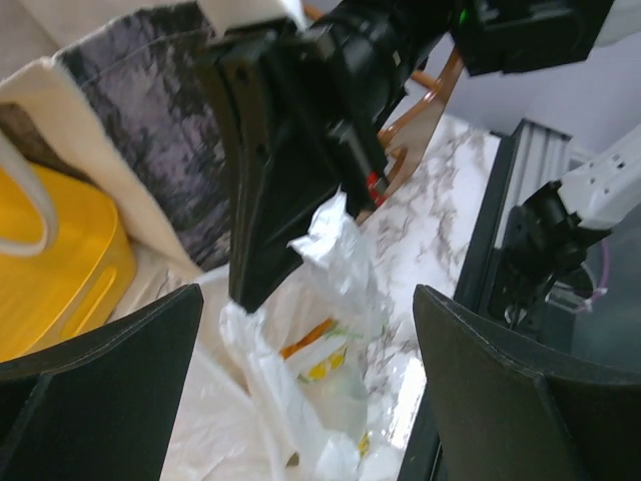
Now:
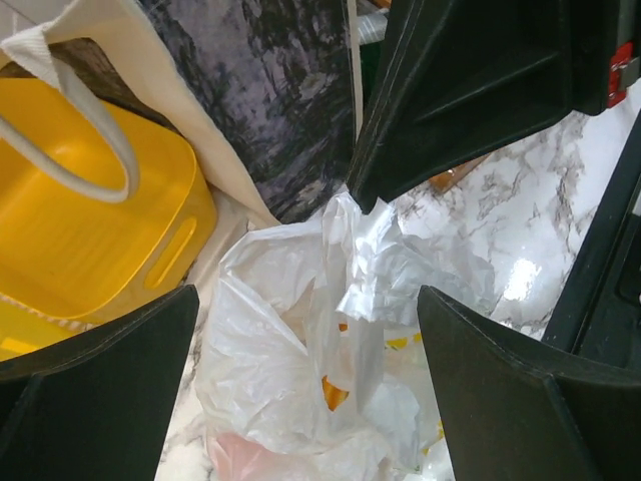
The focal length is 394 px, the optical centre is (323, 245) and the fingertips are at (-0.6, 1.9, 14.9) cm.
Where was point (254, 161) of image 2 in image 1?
[174, 213]
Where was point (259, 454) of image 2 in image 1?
out of view
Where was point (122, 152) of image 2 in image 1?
[44, 207]
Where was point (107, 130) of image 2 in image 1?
[30, 186]
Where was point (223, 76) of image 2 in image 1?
[146, 139]
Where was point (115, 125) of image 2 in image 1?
[39, 182]
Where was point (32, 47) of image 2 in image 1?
out of view
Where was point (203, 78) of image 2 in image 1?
[128, 140]
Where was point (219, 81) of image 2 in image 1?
[142, 143]
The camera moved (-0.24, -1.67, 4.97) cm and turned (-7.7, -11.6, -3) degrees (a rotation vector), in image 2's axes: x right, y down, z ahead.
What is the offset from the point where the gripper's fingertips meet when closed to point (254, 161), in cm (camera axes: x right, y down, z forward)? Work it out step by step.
In image 1: (174, 213)
Lens distortion: small
Without the rotation = (174, 213) rotated by (7.7, 11.6, 3) degrees = (261, 156)
Parallax in x = 261 − 254 = 7 px, too small to triangulate
Depth by eye ≈ 36.2 cm
Right of the camera = (x − centre x) × depth / focal length = (254 − 323) × 36.2 / 394 = -6.3 cm
Down from the camera = (y − centre y) × depth / focal length = (161 − 245) × 36.2 / 394 = -7.7 cm
Offset = (right, down, depth) − fingertips = (-6.3, -7.7, 36.2) − (-0.6, 1.9, 14.9) = (-5.7, -9.6, 21.3) cm
If I closed now, would that point be between the fingertips? no
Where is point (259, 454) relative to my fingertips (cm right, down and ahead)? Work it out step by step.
In image 1: out of view, so can't triangulate
Depth by eye ≈ 29.2 cm
Right of the camera ≈ -4.7 cm
Down from the camera ≈ 15.7 cm
Offset = (right, down, depth) − fingertips = (-4.7, 15.7, 29.2) − (-0.6, 1.9, 14.9) = (-4.1, 13.8, 14.3) cm
If I closed now, would that point be between the fingertips? no
